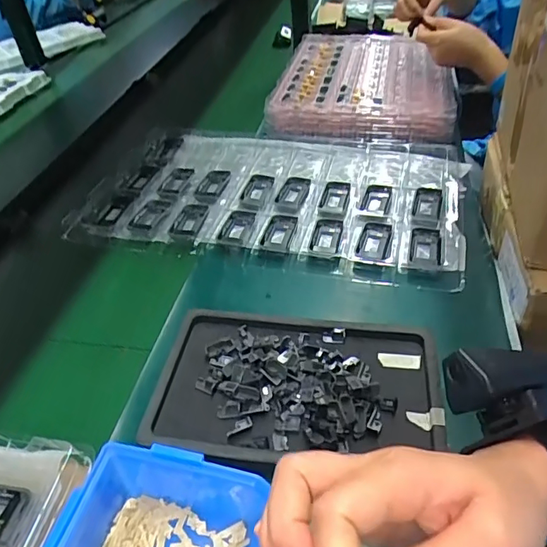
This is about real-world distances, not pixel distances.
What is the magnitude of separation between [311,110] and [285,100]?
0.153ft

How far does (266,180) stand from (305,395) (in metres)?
0.387

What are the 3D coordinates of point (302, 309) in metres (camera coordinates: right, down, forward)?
(0.031, 0.040, 0.529)

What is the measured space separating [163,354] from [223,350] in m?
0.061

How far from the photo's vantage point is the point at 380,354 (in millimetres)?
458

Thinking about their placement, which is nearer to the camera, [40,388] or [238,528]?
[238,528]

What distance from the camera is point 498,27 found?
1072mm

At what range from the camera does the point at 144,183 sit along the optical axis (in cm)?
72.5

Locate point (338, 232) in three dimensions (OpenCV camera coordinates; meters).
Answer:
(0.085, -0.053, 0.627)

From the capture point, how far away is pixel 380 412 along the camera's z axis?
1.372 ft

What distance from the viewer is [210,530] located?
0.364m

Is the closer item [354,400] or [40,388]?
[354,400]

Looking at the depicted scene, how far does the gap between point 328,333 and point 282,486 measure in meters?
0.285

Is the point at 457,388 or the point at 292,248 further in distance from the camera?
the point at 292,248

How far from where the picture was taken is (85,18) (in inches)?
53.25

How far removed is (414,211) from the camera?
25.46 inches

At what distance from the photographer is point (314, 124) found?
30.90 inches

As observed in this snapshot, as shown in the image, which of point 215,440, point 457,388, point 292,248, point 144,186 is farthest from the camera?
point 144,186

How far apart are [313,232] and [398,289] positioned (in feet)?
0.438

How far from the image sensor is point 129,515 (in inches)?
14.27

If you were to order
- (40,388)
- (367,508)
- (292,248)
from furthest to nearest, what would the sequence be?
(292,248)
(40,388)
(367,508)

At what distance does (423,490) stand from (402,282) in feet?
1.243

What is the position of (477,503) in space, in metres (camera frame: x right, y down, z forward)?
(0.081, 0.091, 0.191)
